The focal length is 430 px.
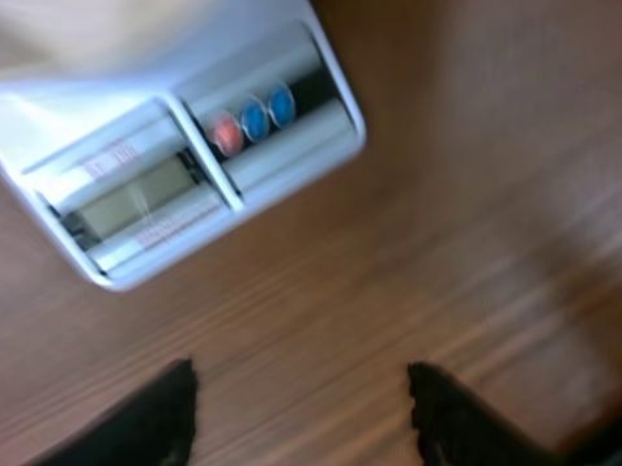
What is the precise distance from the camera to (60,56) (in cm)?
16.9

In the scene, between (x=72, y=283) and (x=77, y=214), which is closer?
(x=77, y=214)

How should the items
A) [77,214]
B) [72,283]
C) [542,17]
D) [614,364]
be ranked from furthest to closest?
1. [614,364]
2. [542,17]
3. [72,283]
4. [77,214]

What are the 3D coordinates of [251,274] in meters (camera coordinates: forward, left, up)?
(0.229, 0.032, -0.023)

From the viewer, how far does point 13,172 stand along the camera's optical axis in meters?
0.18

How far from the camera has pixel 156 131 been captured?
18.9 centimetres

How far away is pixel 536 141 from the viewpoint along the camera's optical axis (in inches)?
9.83

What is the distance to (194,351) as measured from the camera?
0.23 metres

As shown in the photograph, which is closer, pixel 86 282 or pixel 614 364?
pixel 86 282

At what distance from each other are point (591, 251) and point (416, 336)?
0.13 meters

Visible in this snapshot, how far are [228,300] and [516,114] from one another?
0.20m

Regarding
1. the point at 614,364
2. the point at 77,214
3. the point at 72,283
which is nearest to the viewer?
the point at 77,214

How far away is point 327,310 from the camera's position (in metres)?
0.24

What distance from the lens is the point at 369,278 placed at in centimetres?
24.2

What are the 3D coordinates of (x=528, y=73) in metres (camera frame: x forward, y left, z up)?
(0.242, -0.125, 0.092)

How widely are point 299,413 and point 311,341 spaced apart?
4.4cm

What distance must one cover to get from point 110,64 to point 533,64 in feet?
0.73

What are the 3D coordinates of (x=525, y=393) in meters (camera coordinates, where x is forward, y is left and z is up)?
(0.276, -0.142, -0.106)

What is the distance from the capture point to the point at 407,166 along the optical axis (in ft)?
0.78

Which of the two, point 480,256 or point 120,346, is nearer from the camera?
point 120,346

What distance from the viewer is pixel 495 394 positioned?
0.892 ft

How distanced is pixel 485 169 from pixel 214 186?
154 mm

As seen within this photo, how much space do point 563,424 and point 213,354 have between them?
24.2 centimetres
